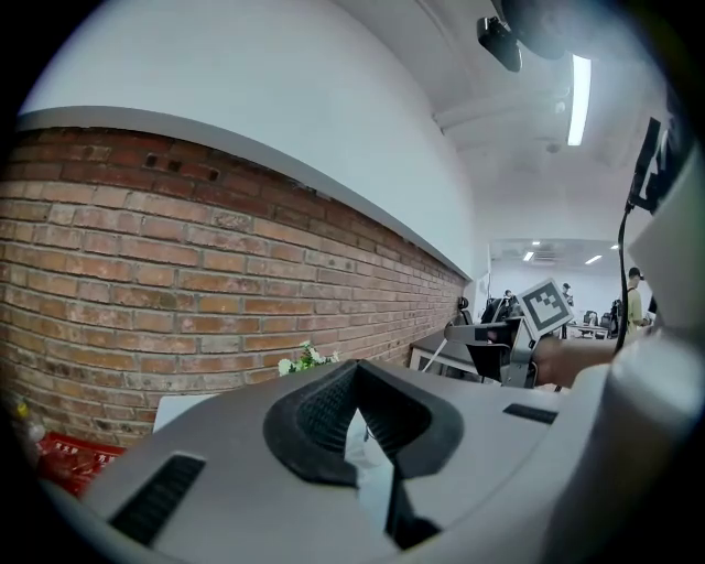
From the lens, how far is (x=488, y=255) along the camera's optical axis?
2169mm

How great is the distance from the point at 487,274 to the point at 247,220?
3.415 meters

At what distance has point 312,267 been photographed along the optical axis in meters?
0.574

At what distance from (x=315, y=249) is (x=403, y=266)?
24.01 inches

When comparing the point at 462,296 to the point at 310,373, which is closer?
the point at 310,373

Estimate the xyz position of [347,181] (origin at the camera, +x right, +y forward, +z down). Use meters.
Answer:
(-0.014, 0.480, -0.315)

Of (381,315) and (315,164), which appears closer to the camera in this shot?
(315,164)

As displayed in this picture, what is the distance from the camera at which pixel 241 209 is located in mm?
402

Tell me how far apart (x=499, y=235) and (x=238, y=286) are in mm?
3130

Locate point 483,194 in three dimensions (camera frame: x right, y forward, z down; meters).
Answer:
(2.230, 2.210, -1.471)

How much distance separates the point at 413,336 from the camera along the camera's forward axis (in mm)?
1155

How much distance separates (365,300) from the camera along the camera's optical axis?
76.7 centimetres

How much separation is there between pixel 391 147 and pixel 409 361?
1.358 metres

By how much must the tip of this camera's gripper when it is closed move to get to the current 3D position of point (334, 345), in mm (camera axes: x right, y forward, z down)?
(-80, 548, 214)

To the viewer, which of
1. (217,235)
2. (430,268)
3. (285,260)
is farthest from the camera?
(430,268)

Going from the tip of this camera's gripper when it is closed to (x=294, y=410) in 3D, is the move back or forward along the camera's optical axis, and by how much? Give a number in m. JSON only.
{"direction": "back", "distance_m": 0.054}

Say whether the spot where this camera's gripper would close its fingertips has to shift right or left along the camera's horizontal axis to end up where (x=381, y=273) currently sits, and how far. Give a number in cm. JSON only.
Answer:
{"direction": "right", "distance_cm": 14.5}

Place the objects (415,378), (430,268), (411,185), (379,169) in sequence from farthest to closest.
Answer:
(430,268)
(411,185)
(379,169)
(415,378)

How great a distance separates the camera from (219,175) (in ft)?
1.126

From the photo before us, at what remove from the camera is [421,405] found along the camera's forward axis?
0.188 ft

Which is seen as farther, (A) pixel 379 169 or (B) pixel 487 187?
(B) pixel 487 187

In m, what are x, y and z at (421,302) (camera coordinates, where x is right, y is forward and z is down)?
(0.526, 1.201, 0.165)

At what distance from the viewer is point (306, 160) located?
380 millimetres

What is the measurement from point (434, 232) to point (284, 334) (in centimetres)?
99.9

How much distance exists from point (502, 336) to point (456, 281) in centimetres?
211.7

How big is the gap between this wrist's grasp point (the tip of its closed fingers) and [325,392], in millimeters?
41

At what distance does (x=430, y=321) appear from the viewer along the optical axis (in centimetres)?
136.7
